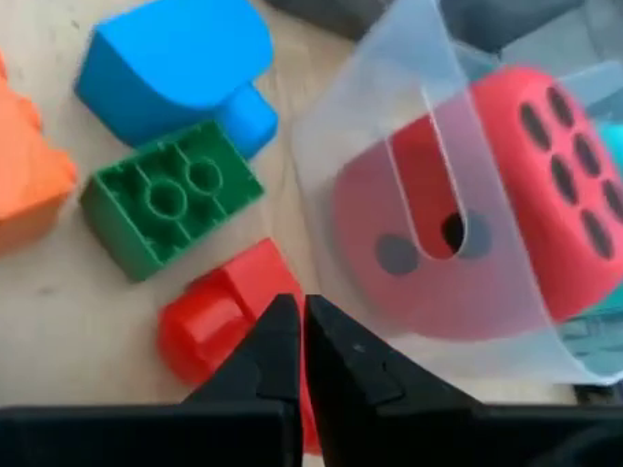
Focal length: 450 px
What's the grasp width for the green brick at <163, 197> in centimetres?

It measures about 3.0 centimetres.

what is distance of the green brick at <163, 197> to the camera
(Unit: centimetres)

It's 12.8 centimetres away.

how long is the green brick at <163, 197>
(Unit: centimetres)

Best guess, 5.0 centimetres.

